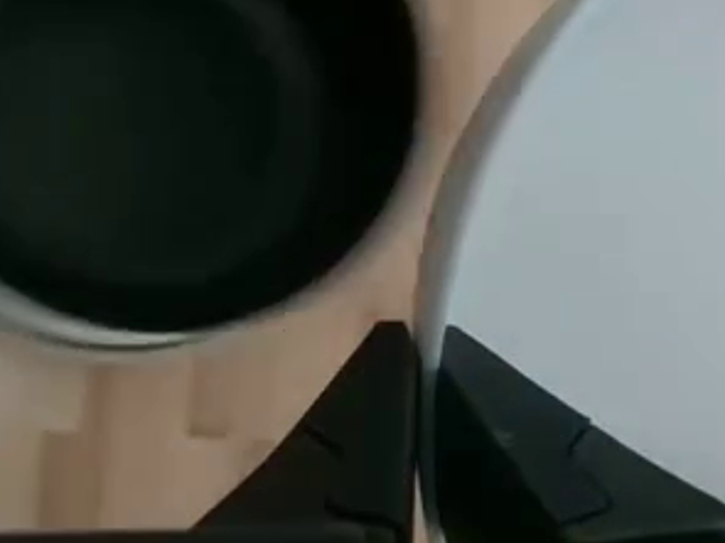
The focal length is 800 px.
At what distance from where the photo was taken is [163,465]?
1.087 feet

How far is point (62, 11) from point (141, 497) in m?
0.191

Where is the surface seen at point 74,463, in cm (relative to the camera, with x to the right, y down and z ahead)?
(-11.3, 7.5, 32.0)

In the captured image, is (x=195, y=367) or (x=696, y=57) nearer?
(x=696, y=57)

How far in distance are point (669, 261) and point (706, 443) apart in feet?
0.117

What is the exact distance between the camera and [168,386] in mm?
337

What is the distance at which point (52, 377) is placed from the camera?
32.2cm

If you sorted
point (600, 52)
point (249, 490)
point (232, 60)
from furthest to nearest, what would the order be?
point (232, 60) → point (600, 52) → point (249, 490)

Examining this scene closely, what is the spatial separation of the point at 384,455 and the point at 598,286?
0.072m

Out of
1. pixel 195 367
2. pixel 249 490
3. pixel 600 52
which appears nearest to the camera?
pixel 249 490

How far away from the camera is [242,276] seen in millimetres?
283

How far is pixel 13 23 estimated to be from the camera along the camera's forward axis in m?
0.276

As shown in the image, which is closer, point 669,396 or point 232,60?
point 669,396

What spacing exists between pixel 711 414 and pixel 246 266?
0.582 ft

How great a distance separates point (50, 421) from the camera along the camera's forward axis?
319 mm

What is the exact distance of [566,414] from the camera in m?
0.080

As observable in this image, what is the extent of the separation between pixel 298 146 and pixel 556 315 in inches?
7.35

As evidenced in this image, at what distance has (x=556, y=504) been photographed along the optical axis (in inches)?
2.51

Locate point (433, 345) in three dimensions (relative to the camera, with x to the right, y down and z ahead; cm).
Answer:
(0.9, 0.9, 9.8)

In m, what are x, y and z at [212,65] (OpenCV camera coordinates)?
(-0.057, -0.078, 0.299)

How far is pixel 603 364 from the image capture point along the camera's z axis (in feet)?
0.441

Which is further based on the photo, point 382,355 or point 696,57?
point 696,57
